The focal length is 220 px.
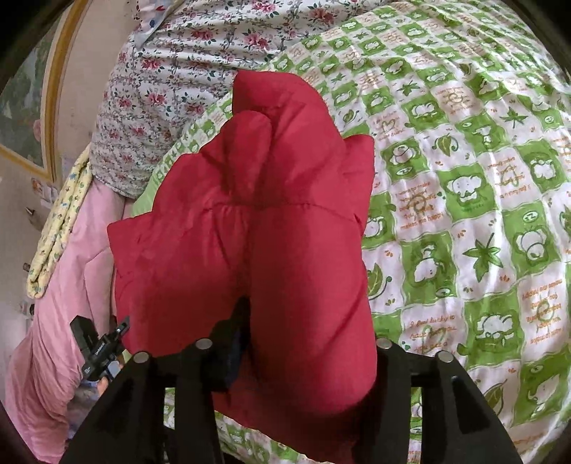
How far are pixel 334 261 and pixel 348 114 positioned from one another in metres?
0.21

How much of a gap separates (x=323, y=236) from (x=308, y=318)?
0.115 feet

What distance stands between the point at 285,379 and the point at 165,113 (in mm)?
589

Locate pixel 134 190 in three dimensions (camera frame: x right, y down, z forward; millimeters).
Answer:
(-624, -215, 702)

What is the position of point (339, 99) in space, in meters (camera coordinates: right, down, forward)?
(0.064, -0.185, 0.230)

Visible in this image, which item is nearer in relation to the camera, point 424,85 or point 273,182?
point 273,182

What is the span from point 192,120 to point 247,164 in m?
0.48

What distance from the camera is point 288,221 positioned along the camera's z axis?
9.8 centimetres

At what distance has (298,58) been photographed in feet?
0.98

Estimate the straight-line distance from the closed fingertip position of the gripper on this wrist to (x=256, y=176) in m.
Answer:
0.08

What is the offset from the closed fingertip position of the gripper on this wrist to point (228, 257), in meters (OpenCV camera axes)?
(-0.040, -0.028, 0.008)

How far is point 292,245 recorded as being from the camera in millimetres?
93

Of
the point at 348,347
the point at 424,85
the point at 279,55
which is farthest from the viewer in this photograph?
the point at 279,55

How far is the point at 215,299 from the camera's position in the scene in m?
0.14

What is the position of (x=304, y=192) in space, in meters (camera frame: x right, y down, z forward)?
(0.007, -0.024, 0.100)

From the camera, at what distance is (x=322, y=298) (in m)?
0.08

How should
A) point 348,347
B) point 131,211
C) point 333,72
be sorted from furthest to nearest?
point 131,211 > point 333,72 > point 348,347

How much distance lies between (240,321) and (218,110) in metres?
0.48

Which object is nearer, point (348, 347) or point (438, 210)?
point (348, 347)

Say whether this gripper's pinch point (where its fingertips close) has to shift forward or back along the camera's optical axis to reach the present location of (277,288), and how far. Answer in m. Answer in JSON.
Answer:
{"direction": "back", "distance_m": 0.039}

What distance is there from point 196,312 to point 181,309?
0.02m

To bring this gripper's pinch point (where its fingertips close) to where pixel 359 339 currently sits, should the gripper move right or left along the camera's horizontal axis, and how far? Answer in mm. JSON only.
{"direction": "right", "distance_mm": 26}

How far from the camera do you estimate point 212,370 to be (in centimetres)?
6.8

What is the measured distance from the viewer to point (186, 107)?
41.5 cm

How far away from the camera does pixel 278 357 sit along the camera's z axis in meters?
0.08

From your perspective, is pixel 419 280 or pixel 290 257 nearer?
pixel 290 257

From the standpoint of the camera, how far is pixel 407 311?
0.384 feet
